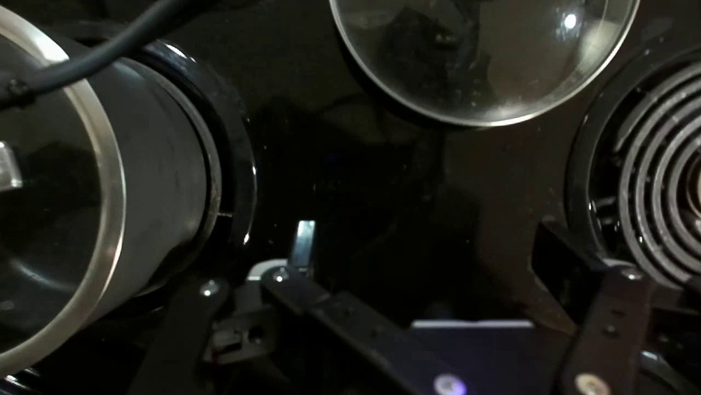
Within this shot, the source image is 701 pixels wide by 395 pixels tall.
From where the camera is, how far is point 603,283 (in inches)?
4.58

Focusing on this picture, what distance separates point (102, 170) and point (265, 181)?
0.447ft

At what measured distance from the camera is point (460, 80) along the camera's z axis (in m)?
0.276

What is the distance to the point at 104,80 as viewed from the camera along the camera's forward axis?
19.4cm

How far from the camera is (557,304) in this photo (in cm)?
31.4

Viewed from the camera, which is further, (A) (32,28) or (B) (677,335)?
(A) (32,28)

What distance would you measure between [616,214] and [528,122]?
0.093 m

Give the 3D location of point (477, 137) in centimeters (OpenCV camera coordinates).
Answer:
(9.4, -4.6, 30.1)

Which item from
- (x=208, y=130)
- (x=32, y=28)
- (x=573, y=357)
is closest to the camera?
(x=573, y=357)

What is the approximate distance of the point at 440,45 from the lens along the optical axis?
0.285m

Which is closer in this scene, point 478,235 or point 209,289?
point 209,289

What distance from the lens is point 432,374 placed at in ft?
0.234

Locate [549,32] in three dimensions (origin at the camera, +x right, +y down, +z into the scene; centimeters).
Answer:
(13.4, -11.4, 27.5)

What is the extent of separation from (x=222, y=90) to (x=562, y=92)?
237 mm

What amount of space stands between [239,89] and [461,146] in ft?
0.563

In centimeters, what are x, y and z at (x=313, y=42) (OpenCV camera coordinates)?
(-2.9, -11.5, 29.6)

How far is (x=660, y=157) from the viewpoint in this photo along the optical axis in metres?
0.292

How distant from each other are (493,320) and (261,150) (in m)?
0.222

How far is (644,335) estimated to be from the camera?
0.086 meters

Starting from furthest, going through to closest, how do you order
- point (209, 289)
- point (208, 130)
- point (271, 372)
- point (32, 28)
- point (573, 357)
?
point (271, 372) > point (208, 130) > point (32, 28) > point (209, 289) > point (573, 357)

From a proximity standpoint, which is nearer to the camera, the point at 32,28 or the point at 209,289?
the point at 209,289

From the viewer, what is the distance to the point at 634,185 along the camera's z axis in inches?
11.53

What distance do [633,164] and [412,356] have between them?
0.294 m
